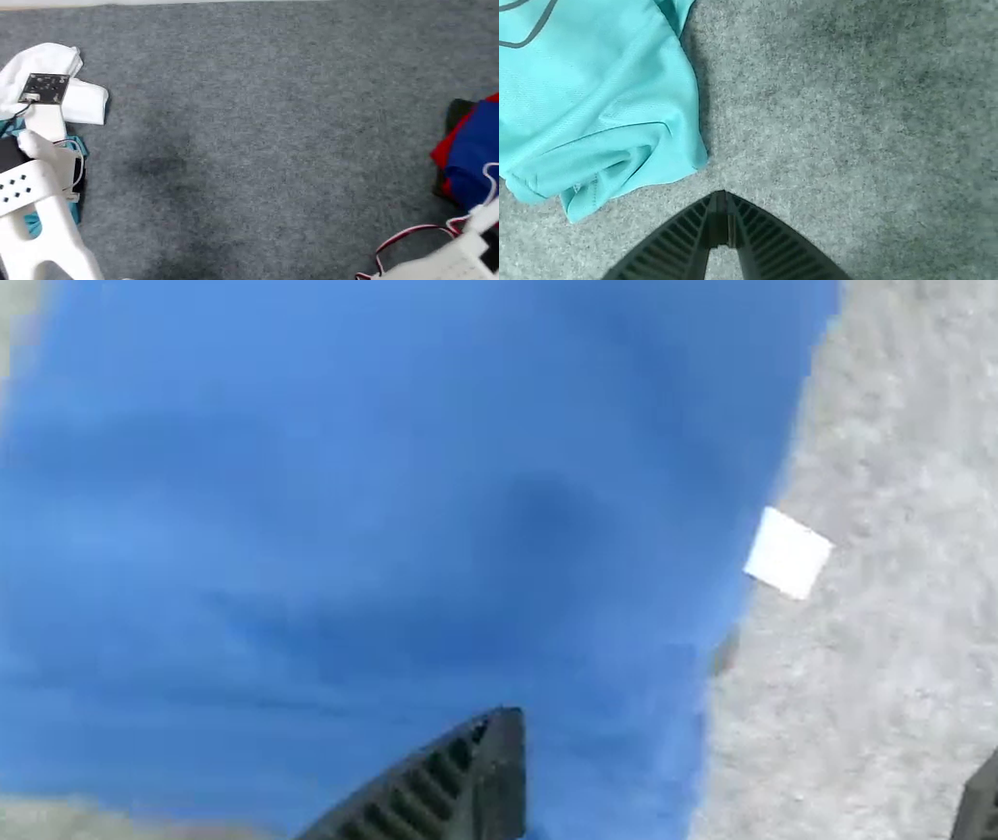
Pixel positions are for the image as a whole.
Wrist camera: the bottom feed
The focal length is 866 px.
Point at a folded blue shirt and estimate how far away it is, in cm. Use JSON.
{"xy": [390, 458], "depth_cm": 17.3}
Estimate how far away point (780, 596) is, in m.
0.259
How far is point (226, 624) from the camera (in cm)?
17.3
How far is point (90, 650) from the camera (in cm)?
17.0
